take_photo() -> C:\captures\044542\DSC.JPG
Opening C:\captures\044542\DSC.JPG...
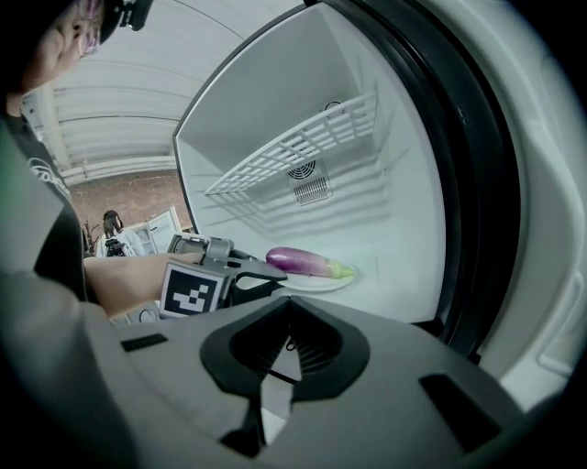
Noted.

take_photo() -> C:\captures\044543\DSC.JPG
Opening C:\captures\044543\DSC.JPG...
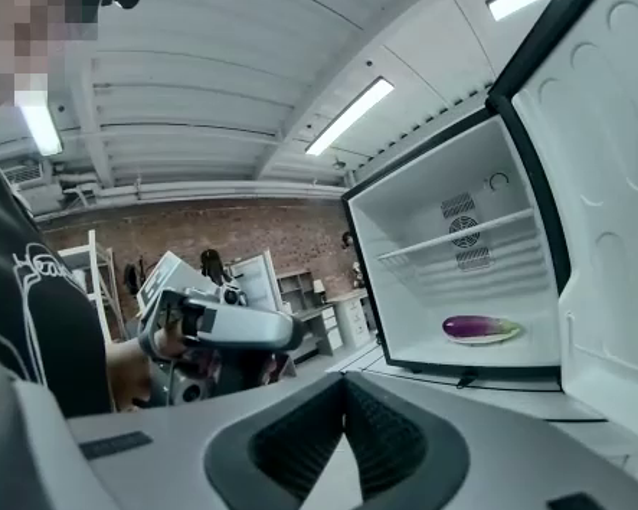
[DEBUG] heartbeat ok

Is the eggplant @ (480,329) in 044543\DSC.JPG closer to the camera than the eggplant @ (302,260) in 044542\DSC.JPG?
no
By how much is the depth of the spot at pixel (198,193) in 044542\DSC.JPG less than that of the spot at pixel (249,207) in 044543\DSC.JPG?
117.2 inches
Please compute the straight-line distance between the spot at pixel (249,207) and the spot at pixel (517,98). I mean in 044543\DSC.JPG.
~133.2 inches
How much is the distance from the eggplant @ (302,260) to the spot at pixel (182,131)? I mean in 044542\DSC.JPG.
~15.3 inches
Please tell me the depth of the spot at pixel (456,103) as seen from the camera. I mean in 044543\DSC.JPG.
~92.6 inches
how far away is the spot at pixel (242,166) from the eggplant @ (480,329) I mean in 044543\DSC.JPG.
~131.4 inches
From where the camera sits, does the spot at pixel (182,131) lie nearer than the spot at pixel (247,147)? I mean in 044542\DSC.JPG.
yes
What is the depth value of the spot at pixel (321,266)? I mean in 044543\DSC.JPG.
~146.0 inches
